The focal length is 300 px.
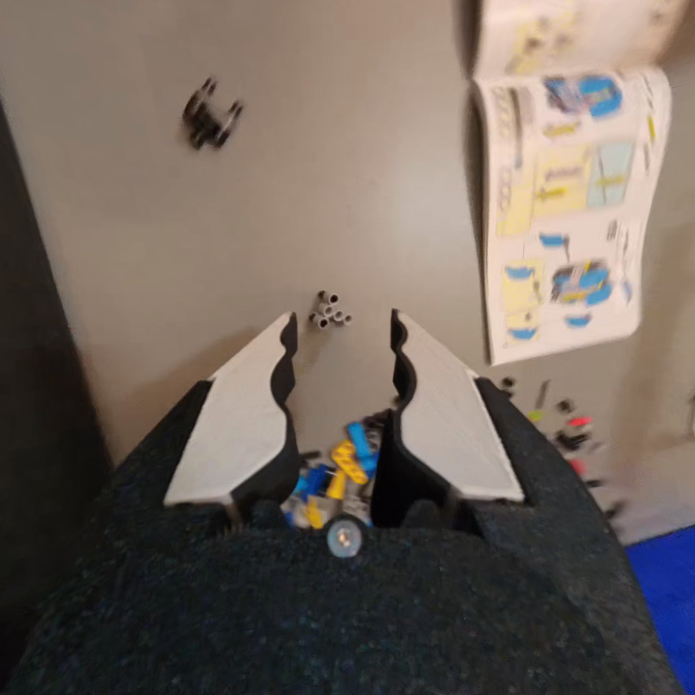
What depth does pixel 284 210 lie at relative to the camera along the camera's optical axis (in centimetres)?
18.3

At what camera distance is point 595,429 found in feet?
0.837

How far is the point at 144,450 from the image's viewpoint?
7.1 cm

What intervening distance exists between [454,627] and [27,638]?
0.940ft

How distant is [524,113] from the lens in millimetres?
182

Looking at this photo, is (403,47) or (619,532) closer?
(403,47)

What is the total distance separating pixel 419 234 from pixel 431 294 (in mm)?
41

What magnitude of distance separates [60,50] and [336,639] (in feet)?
0.852

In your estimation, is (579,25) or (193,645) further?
(579,25)

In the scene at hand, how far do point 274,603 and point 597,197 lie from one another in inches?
10.98

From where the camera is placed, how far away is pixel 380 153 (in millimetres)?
186

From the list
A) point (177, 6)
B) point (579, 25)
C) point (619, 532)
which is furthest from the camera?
point (619, 532)

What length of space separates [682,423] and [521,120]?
29.5 cm

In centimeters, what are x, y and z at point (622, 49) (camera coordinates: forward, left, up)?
(18.8, -17.2, 18.7)

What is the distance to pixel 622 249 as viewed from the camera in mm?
223

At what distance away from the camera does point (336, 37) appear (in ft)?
0.556

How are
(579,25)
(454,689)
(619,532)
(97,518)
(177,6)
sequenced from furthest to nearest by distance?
(619,532) > (579,25) > (177,6) > (97,518) > (454,689)

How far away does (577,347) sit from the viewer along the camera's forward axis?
0.237 meters

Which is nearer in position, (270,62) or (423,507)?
(423,507)

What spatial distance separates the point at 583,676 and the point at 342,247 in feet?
0.626

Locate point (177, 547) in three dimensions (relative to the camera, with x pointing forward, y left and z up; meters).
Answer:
(0.054, 0.030, -0.036)

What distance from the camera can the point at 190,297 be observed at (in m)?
0.184

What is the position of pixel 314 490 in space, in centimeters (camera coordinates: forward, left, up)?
(21.5, 2.4, -10.1)
